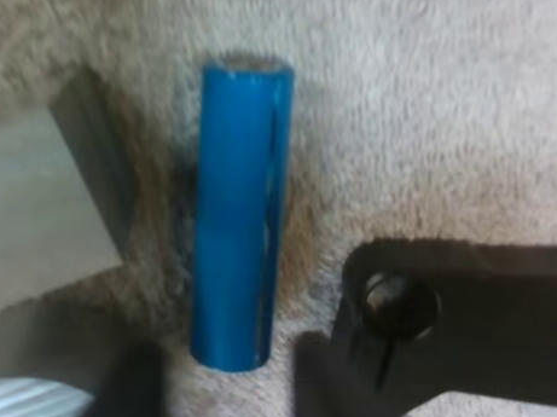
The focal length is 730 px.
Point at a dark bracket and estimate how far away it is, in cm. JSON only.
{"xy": [441, 316], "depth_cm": 15.4}
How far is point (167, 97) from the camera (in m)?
0.15
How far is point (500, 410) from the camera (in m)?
0.18
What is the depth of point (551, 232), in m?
0.16
